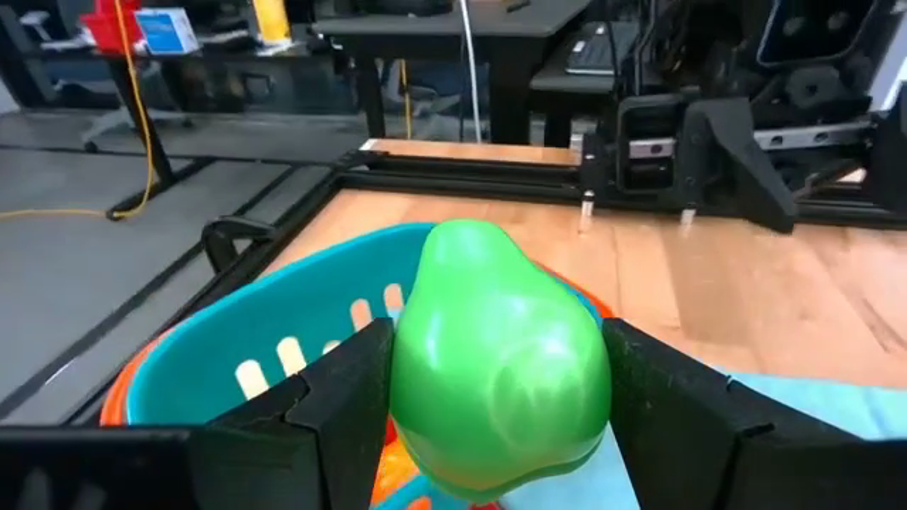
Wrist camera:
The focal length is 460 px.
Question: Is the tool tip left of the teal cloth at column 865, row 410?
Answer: yes

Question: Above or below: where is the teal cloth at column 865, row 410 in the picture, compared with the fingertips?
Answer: In the picture, the teal cloth at column 865, row 410 is below the fingertips.

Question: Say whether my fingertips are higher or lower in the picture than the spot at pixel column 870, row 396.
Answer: The fingertips are higher in the picture.

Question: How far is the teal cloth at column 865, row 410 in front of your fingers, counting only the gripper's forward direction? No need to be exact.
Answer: Around 14 centimetres to go.

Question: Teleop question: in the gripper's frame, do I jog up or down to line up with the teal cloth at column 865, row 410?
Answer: It's down in the gripper's frame.

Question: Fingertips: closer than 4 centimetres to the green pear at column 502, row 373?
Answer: yes

